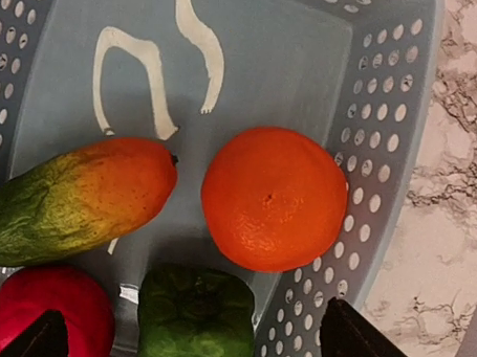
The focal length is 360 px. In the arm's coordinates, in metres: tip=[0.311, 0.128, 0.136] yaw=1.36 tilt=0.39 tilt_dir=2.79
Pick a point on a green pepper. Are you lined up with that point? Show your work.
Green pepper: pixel (194, 311)
Spot straight below the gripper: (177, 217)
Offset right in the image ≈ 0.006 m
Offset up in the image ≈ -0.040 m
Image right, in the arm's axes = (cos(yaw), sin(yaw)) = (cos(1.36), sin(1.36)) = (0.209, 0.978)
Image up, in the arm's axes = (-sin(yaw), cos(yaw)) = (-0.978, 0.209)
Move = offset right × image right + offset up × image up = 0.006 × (0.209, 0.978) + (-0.040) × (-0.978, 0.209) = (0.040, -0.002) m
New position = tip + move = (0.311, 0.128) + (0.040, -0.002) = (0.351, 0.126) m
Distance to move = √(0.040² + (-0.002)²) = 0.040 m
Lined up (within 0.02 m)? 0.040 ≥ 0.02, so no
